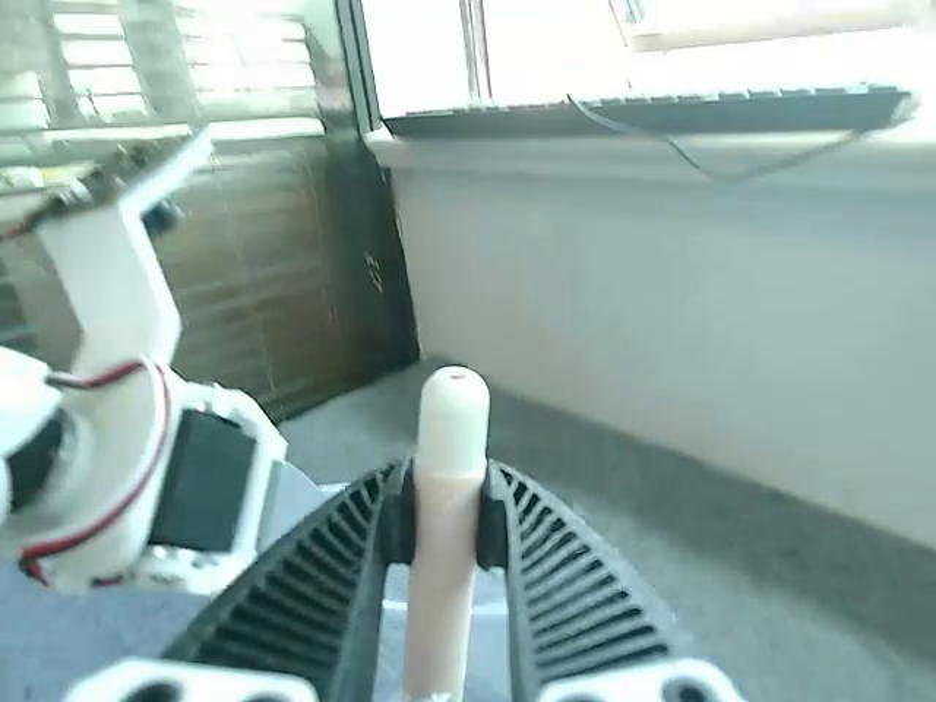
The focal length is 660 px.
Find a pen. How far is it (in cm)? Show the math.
Location: (448, 440)
Edge pixels: (416, 532), (476, 538)
Apparent size = √((476 − 416)² + (538 − 532)²) = 60 px
Physical size ≈ 1.1 cm
Distance = focal length × physical size ÷ apparent size = 660 × 1.1 ÷ 60 = 12.1 cm
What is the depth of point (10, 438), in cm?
14.9
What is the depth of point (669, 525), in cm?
52.3
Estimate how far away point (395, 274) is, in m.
0.829
